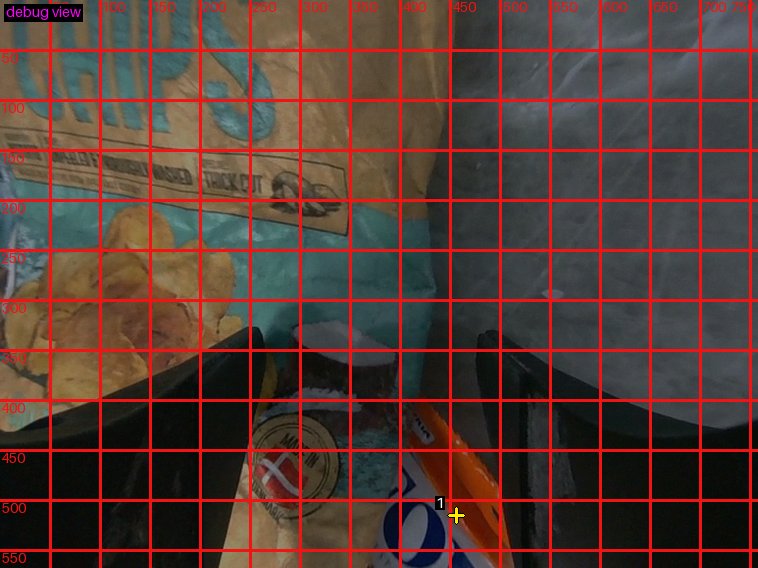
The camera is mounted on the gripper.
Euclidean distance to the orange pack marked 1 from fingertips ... 6 cm.
